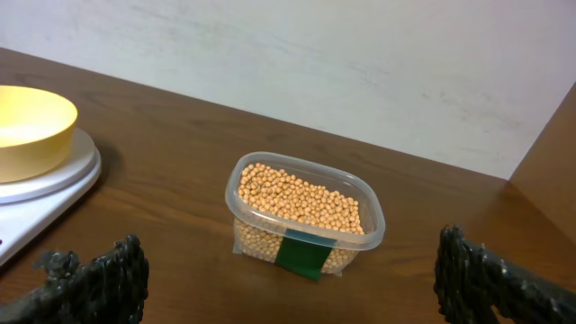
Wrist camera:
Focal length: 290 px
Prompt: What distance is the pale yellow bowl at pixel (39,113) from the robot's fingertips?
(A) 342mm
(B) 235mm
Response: A

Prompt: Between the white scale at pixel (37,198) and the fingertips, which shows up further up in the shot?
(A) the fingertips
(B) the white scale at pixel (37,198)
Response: B

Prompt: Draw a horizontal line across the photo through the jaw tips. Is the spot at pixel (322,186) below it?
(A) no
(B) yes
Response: A

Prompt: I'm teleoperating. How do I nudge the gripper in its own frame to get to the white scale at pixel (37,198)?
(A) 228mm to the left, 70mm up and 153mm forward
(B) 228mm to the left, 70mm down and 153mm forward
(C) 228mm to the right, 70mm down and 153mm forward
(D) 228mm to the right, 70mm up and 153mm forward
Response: B

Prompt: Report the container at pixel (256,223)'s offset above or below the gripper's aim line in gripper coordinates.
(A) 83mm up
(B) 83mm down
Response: B

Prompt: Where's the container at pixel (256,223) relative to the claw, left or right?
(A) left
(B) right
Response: A

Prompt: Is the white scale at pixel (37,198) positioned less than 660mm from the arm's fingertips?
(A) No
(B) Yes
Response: B

